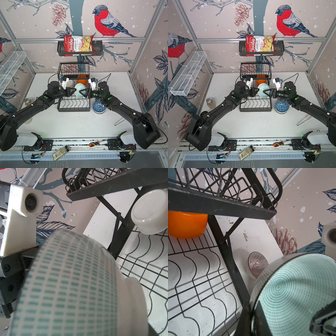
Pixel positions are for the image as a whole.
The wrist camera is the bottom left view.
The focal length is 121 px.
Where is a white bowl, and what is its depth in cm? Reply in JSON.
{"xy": [154, 214], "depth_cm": 28.6}
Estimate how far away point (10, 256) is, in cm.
13.4
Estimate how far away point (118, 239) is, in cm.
36.6
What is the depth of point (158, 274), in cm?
27.1
